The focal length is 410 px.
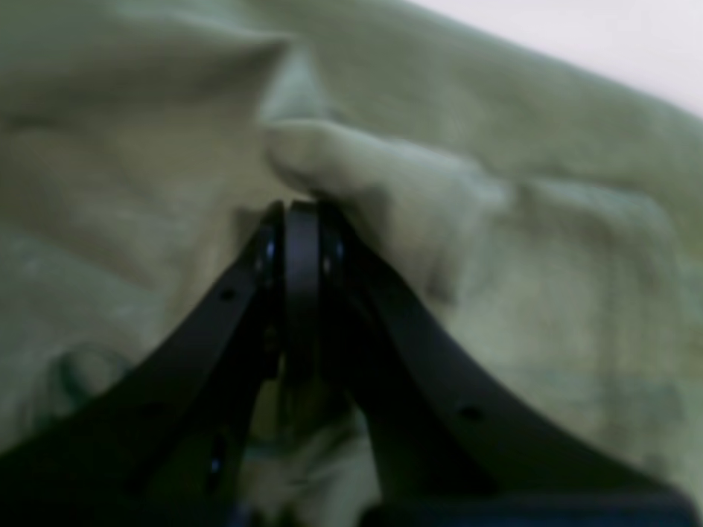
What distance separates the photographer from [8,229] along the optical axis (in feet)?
0.410

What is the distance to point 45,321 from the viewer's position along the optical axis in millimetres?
128

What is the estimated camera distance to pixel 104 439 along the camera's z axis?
4.7 centimetres

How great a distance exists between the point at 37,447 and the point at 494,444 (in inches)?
2.19

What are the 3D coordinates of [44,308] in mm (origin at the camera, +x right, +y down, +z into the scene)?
(-104, 15, 128)

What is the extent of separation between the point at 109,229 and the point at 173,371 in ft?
0.295

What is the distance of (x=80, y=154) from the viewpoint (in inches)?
4.87

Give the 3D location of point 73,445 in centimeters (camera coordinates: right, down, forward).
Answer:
(-3.4, 2.2, 4.6)

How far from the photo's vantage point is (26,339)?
0.420 feet

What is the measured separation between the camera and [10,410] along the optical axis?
128mm

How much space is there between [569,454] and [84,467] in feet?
0.190

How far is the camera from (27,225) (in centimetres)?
12.5

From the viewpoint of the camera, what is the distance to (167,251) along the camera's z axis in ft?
0.431

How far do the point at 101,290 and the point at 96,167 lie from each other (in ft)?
0.135

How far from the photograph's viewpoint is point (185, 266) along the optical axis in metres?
0.132

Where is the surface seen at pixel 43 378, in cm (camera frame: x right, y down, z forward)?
(-10.5, 3.9, 12.8)
